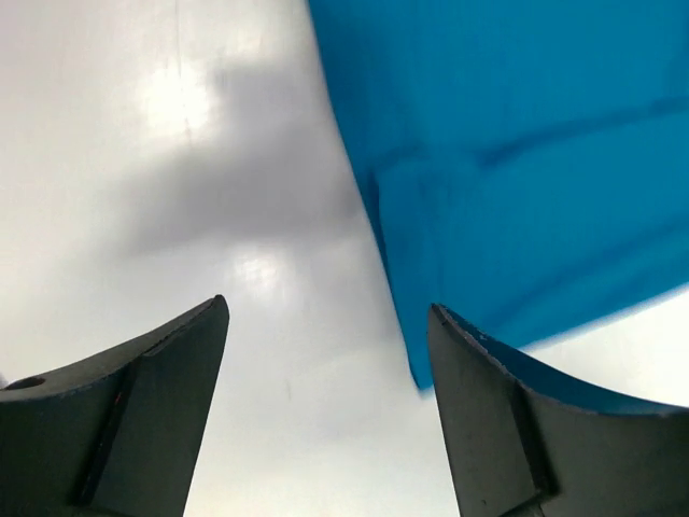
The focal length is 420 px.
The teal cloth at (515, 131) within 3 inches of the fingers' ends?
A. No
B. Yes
A
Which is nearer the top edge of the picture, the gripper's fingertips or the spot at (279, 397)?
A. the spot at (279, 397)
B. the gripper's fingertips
B
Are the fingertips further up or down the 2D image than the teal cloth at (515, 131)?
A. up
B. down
B
